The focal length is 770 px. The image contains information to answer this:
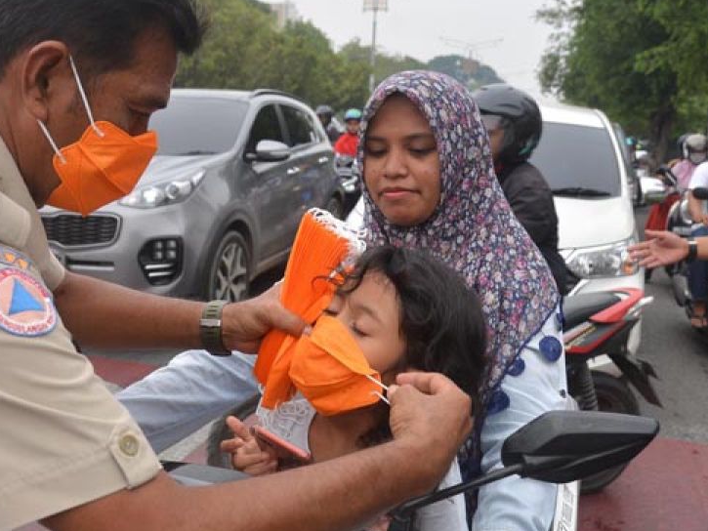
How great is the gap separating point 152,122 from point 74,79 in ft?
17.4

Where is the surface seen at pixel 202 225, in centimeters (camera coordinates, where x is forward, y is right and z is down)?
(574, -113, -29)

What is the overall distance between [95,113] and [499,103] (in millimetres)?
2876

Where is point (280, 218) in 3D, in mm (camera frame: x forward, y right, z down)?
(7164, -683, -439)

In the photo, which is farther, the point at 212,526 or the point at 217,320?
the point at 217,320

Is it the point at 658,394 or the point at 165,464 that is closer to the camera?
the point at 165,464

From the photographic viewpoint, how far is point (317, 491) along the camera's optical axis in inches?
39.7

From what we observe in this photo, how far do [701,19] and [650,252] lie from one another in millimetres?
14122

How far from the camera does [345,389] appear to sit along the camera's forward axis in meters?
1.35

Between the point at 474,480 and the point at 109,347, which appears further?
the point at 109,347

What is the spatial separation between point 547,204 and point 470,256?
2035 mm

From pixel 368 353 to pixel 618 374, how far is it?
2.89m

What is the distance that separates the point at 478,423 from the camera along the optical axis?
174 cm

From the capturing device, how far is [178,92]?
7008 millimetres

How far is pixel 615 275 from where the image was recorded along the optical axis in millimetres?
4659

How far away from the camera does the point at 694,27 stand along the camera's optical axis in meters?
15.6

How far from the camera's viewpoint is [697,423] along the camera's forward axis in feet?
16.0

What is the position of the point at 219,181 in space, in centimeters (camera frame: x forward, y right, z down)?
(609, -107, -67)

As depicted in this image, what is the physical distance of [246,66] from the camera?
31521mm

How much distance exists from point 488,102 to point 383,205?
2187 mm

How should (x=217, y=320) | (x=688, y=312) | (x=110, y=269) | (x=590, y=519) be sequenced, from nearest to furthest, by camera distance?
(x=217, y=320), (x=590, y=519), (x=110, y=269), (x=688, y=312)

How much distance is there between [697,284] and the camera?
20.5ft

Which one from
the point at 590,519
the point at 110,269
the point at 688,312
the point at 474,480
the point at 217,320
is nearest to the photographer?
the point at 474,480
